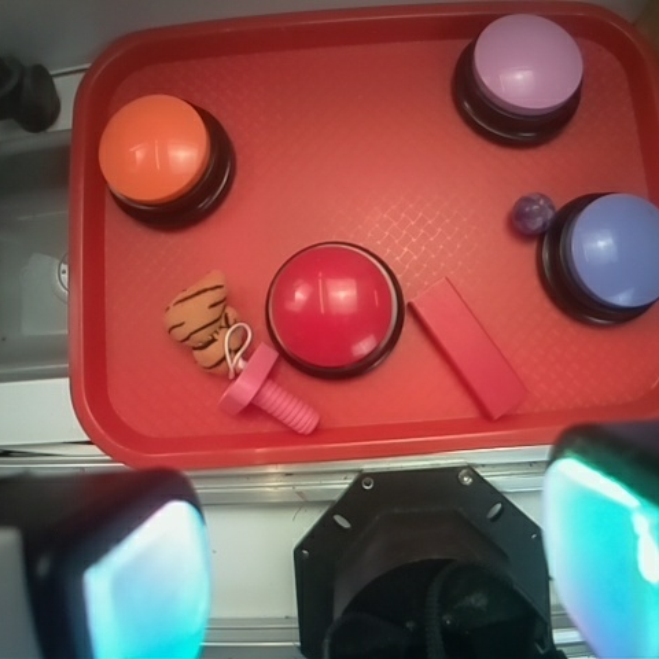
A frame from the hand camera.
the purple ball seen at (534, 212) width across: 2.5 centimetres
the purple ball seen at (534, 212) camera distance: 27.1 centimetres
